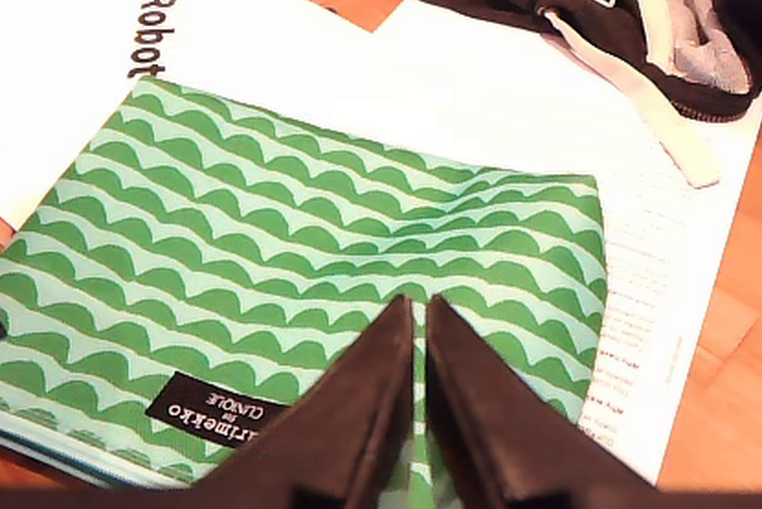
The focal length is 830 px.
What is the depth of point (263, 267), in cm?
31.8
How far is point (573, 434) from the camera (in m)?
0.088
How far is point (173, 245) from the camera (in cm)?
31.8
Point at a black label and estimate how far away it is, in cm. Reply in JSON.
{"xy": [212, 412], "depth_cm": 27.1}
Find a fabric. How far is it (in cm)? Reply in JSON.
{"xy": [219, 243], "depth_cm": 32.2}
